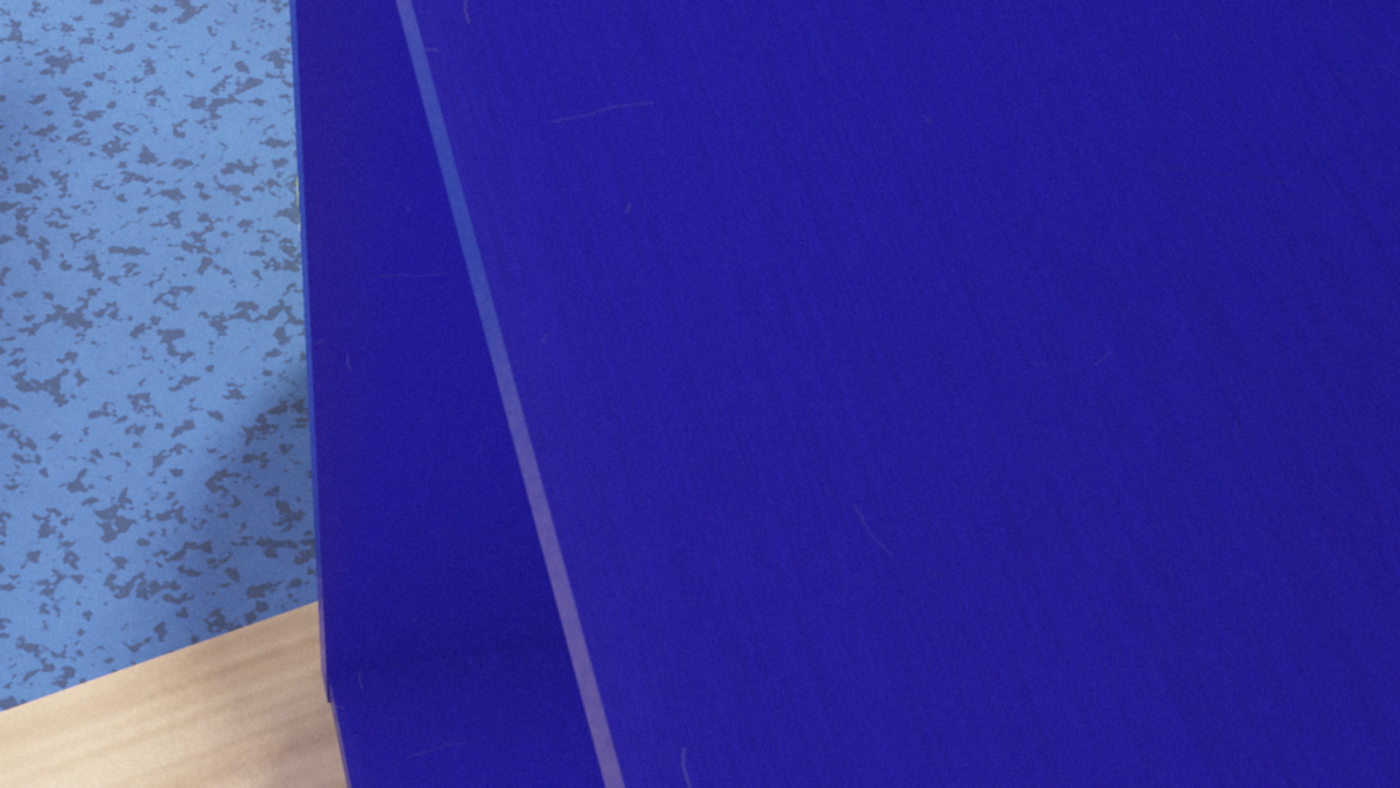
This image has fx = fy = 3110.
How much distance separates the camera from pixel (439, 405) in cm?
49.7

Which is nearer to the camera, would you say: pixel (410, 397) or pixel (1178, 696)?
pixel (1178, 696)

Pixel (1371, 23) is how far from the camera in cm?
32.0

